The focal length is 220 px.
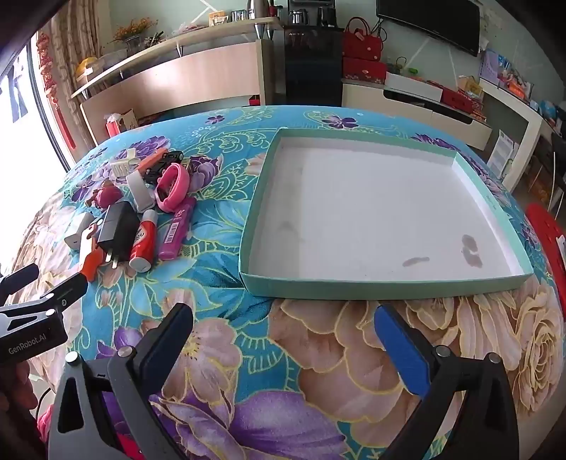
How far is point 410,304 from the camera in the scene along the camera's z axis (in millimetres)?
142

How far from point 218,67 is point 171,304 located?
60.24 inches

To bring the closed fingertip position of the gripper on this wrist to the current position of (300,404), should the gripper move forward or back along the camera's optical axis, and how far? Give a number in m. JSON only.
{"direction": "back", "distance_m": 0.021}

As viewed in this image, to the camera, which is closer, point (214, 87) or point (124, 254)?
point (124, 254)

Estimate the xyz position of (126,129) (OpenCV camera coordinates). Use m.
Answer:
(-1.045, -0.766, 1.027)

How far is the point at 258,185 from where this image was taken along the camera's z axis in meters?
0.199

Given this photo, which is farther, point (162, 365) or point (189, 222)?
point (189, 222)

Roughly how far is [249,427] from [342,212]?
196mm

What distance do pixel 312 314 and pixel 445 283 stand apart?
0.101m

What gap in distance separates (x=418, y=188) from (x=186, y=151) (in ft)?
1.153

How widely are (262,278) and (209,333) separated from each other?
0.192ft

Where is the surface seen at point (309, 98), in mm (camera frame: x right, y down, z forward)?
(161, -862, 1074)

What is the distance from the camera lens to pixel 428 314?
13.4cm

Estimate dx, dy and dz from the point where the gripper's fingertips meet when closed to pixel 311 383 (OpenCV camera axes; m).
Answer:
(0.018, 0.053, -0.013)

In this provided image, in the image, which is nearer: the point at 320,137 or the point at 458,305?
the point at 458,305

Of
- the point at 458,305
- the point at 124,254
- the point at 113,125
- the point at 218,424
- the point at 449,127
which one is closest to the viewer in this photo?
the point at 218,424

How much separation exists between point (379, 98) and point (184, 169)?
1334mm

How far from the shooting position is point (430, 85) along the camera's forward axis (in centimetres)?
88.5

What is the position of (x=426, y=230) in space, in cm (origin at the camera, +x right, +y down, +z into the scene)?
(14.5, -1.3, 18.3)

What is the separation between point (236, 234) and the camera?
196 mm

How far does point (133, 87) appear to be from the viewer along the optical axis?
1.049 meters

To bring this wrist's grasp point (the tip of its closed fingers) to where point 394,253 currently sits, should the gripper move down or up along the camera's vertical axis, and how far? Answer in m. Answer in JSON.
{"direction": "up", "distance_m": 0.028}

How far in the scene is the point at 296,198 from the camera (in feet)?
0.723

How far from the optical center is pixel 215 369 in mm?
123

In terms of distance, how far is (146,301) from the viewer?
6.08 inches

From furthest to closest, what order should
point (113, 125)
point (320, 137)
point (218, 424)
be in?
point (113, 125) > point (320, 137) > point (218, 424)

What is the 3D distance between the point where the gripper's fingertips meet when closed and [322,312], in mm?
35
